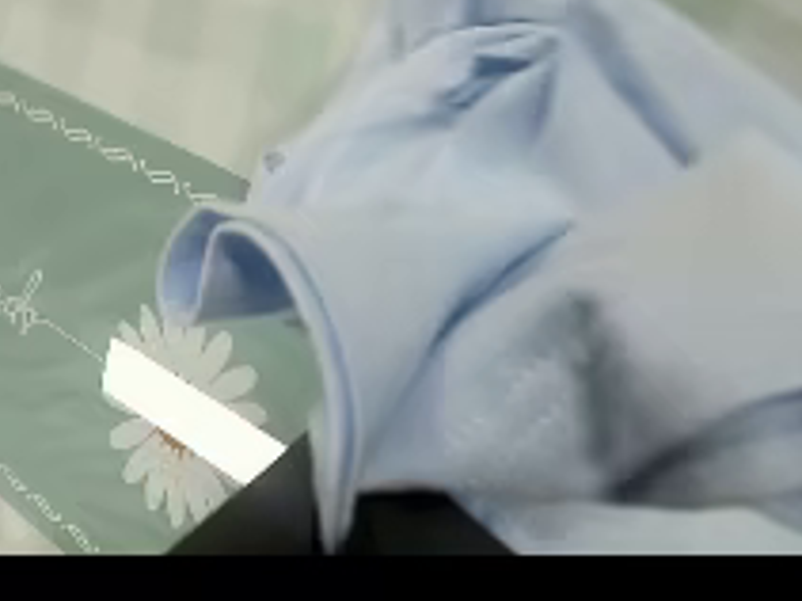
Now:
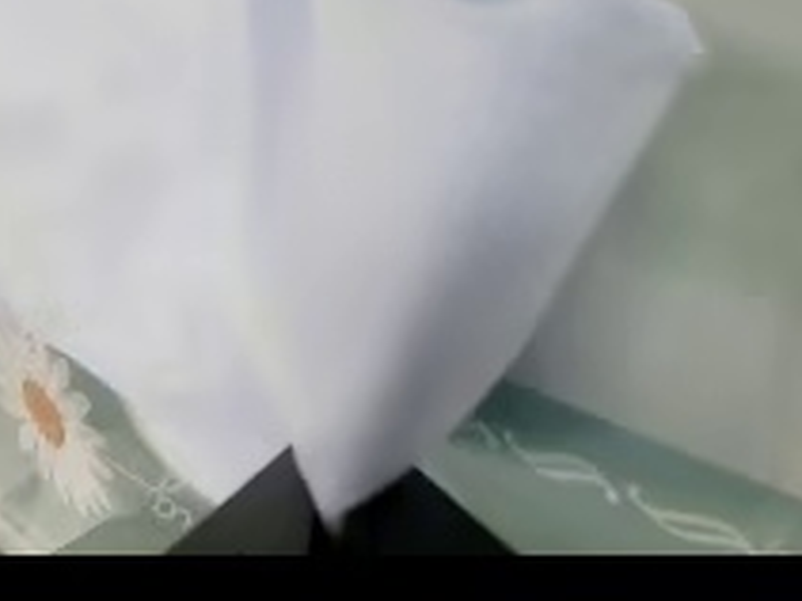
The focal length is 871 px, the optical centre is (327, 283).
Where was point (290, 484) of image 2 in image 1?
on the gripper
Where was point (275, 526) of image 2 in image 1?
on the gripper
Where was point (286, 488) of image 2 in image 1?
on the gripper
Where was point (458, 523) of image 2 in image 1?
on the gripper
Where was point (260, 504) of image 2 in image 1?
on the gripper
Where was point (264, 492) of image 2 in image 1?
on the gripper
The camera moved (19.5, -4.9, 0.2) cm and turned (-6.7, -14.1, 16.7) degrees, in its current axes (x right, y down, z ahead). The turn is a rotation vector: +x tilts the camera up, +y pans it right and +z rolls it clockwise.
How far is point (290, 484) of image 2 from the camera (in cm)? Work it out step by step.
In image 1: it moves with the camera, so can't triangulate
Depth by eye ≈ 15.9 cm
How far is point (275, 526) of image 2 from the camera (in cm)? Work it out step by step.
In image 1: it moves with the camera, so can't triangulate
Depth by eye ≈ 14.1 cm
